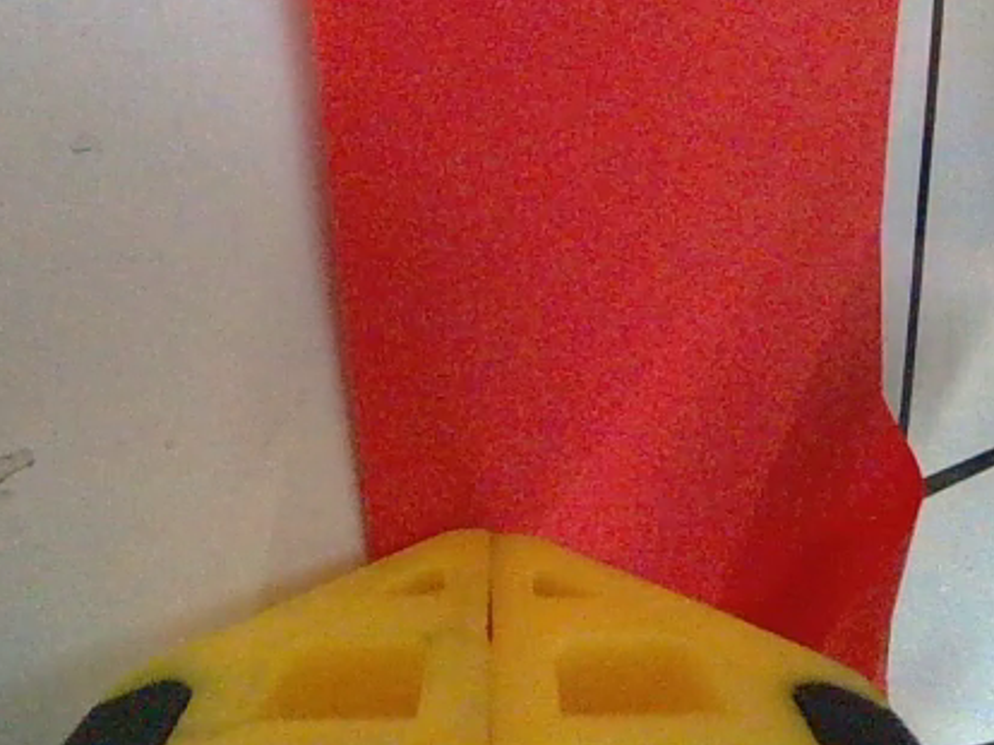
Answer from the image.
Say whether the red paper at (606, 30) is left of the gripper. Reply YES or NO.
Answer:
NO
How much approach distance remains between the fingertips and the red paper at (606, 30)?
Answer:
2.9cm
